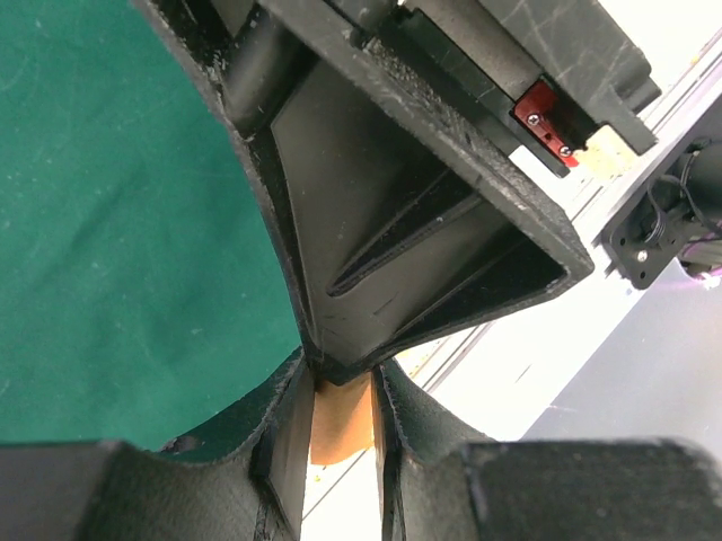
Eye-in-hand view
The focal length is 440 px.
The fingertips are 129 mm off the work surface.
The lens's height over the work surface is 263 mm.
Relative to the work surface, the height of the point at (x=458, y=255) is 182 mm.
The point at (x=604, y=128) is 209 mm above the work surface.
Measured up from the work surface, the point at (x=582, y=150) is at 205 mm.
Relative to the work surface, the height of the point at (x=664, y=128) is 0 mm.
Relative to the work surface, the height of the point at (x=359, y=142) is 182 mm.
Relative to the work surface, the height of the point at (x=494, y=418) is 0 mm.
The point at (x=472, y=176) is 206 mm above the work surface.
